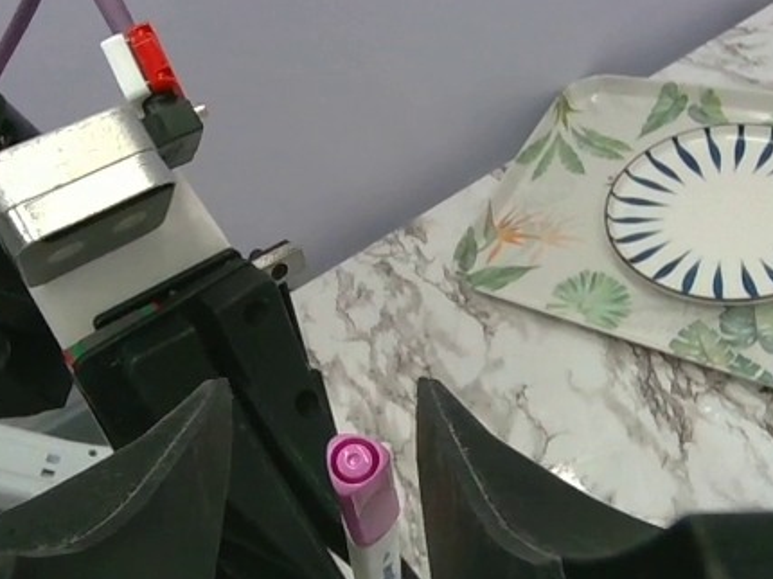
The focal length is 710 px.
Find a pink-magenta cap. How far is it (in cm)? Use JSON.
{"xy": [360, 470], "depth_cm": 13.2}
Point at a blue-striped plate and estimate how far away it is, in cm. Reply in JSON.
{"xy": [728, 213], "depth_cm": 61.5}
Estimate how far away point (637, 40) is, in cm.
77.4
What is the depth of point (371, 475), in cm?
13.2
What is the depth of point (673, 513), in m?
0.505
